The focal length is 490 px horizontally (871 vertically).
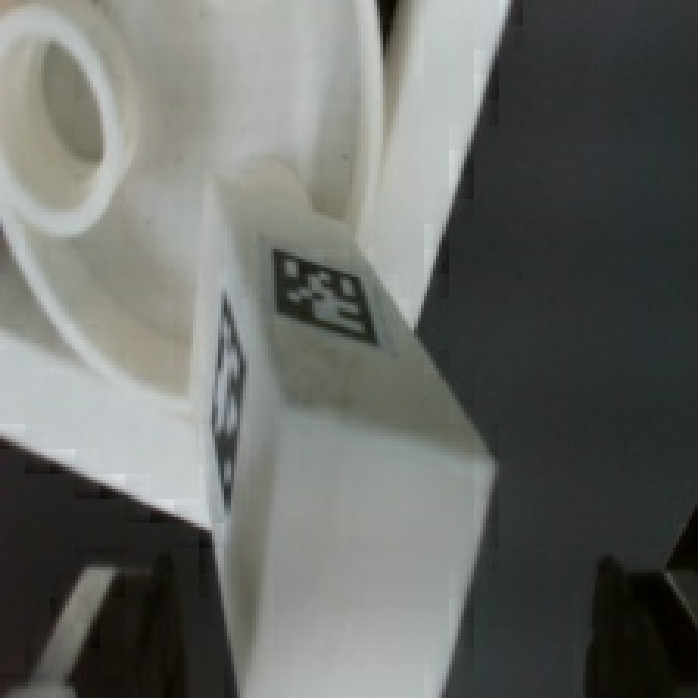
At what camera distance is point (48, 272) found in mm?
132

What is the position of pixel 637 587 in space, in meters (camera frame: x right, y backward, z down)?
(0.044, -0.076, 0.021)

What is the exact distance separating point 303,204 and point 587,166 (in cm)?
10.0

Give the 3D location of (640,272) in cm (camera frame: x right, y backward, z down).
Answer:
(10.8, -18.6, -1.5)

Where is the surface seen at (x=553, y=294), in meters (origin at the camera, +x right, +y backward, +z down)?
(0.074, -0.184, -0.010)

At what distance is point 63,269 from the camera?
13.9 cm

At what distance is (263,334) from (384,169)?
0.204 feet

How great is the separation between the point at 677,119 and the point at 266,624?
17.1 cm

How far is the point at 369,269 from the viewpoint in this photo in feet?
0.379

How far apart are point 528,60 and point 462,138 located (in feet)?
0.144

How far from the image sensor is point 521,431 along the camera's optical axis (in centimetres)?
20.0

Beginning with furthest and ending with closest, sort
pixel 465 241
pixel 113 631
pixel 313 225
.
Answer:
1. pixel 465 241
2. pixel 313 225
3. pixel 113 631

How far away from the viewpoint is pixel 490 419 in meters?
0.196

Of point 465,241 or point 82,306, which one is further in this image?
point 465,241

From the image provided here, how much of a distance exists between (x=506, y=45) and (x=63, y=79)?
0.437 feet

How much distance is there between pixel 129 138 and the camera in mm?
135

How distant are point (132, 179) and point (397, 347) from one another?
3.74 inches

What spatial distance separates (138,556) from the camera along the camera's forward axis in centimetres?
19.5

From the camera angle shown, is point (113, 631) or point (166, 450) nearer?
point (113, 631)

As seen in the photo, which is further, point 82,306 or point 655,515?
point 655,515

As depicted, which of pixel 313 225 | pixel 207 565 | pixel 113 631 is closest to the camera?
pixel 113 631

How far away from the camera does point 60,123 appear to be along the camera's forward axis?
0.143 meters

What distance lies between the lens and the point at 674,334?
19.5 cm
